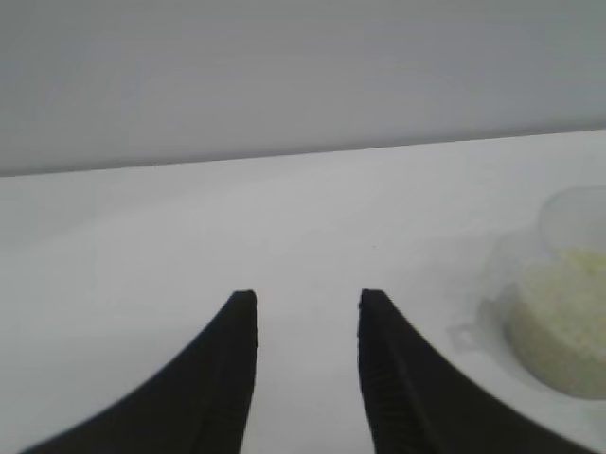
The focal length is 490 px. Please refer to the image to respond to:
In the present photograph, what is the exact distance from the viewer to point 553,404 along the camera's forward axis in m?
0.227

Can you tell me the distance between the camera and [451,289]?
0.281 m

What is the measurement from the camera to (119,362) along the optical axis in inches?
9.75

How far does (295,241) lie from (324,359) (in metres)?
0.089

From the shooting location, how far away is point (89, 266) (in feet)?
0.988

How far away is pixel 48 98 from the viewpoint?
35.1 cm

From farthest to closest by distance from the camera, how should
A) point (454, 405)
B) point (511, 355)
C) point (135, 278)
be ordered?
point (135, 278) → point (511, 355) → point (454, 405)

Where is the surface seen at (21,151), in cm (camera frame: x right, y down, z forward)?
(-22.1, -4.8, 37.8)

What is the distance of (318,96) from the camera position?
1.217ft

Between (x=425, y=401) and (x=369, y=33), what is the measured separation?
312 mm

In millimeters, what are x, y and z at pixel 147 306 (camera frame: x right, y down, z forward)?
(-91, 52, 275)

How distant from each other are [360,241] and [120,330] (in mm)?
149

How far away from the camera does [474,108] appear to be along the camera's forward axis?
39.4 cm

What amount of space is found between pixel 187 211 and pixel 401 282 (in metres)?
0.154

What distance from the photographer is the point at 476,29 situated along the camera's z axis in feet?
1.149

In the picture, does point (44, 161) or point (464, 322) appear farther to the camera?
point (44, 161)

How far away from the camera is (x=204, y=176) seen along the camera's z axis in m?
0.371

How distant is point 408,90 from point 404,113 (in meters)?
0.021

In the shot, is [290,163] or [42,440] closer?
[42,440]

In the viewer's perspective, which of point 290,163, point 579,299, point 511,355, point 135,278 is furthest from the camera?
point 290,163

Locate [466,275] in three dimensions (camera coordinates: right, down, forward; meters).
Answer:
(0.093, 0.036, 0.289)

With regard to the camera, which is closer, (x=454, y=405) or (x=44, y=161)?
(x=454, y=405)

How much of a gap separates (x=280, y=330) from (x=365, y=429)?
0.067 meters
